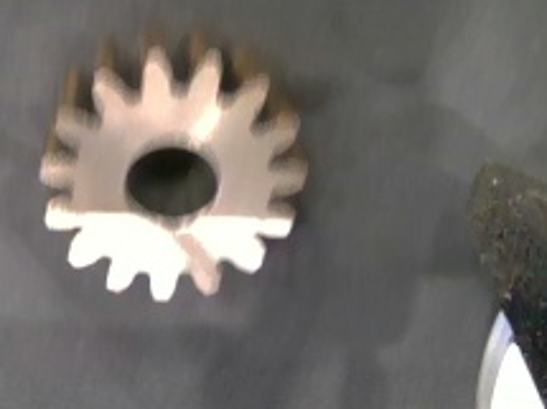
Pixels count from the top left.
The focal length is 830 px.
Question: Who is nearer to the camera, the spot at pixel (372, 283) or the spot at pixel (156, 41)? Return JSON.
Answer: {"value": "spot at pixel (156, 41)"}

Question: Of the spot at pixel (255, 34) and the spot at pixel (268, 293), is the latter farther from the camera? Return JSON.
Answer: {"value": true}

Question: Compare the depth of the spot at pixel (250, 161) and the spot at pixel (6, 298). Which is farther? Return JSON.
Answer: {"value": "spot at pixel (6, 298)"}

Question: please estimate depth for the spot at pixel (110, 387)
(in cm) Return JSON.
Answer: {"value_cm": 18.2}

